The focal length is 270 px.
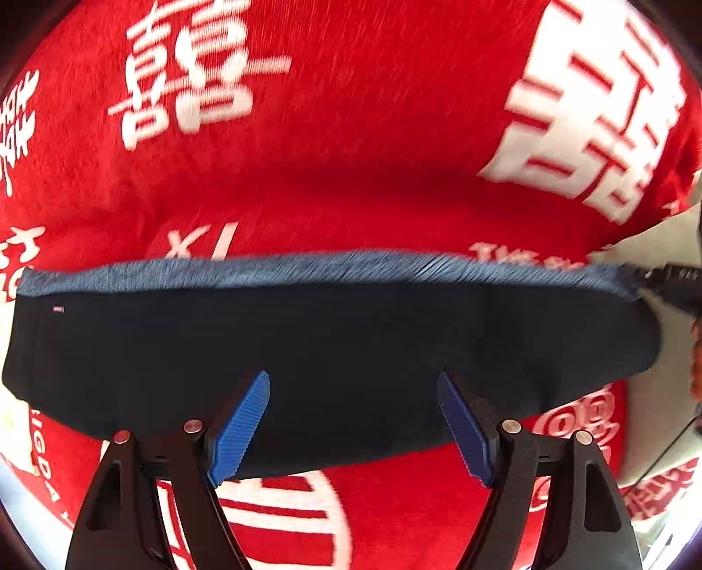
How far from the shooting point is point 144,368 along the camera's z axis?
0.644 ft

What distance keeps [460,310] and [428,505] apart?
7.24 inches

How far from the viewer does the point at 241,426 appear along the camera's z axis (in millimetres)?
87

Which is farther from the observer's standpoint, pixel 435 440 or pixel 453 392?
pixel 435 440

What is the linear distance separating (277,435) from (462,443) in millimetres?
153

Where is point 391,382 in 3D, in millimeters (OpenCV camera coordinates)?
(31, 68, 212)

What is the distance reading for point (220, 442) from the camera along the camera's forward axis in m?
0.07

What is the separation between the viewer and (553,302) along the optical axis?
0.26 metres

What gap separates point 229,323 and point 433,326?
7.19 inches

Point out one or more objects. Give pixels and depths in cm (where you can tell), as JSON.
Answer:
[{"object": "pants", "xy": [334, 364], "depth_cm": 21.4}, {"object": "red blanket", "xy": [351, 176]}]

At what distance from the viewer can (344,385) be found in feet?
0.68

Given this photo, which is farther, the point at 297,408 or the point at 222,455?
the point at 297,408

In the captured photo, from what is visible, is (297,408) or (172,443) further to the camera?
(297,408)

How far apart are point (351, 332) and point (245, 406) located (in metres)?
0.14

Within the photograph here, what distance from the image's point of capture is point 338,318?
0.23 m

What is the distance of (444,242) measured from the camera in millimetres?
280

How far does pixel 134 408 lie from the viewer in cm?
17.6

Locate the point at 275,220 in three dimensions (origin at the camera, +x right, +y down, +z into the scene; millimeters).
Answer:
(-80, -80, 264)
